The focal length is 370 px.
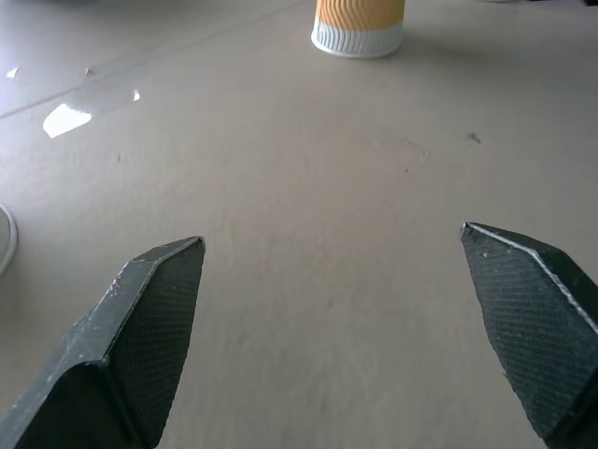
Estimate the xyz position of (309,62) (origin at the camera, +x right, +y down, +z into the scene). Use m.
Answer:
(0.008, -0.117, 0.265)

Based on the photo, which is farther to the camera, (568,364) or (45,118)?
(45,118)

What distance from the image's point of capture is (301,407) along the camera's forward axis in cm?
11.4

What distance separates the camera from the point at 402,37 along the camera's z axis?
29.1 centimetres

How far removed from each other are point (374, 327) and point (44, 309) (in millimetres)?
120

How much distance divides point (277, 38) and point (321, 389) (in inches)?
10.42

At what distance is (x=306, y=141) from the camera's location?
20.2 centimetres

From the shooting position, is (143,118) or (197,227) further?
(143,118)

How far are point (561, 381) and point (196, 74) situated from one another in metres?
0.26

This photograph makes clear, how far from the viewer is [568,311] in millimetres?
63

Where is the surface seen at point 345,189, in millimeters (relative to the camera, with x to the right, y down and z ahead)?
(22, -17, 179)

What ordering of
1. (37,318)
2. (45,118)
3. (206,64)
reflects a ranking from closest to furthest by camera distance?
(37,318), (45,118), (206,64)

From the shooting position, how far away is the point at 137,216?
0.16 metres

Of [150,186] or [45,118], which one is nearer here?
[150,186]

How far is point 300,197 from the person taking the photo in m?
0.17

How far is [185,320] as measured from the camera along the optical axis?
0.09 m

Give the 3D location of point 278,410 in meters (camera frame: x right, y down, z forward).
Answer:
(-0.006, 0.057, 0.113)

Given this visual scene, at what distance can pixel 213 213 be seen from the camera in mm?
166

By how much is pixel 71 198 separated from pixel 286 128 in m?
0.12

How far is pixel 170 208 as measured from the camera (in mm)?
167

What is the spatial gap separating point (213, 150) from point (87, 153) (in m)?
0.07

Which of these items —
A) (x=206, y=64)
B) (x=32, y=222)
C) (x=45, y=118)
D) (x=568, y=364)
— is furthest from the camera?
(x=206, y=64)

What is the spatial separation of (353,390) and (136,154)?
0.15 m
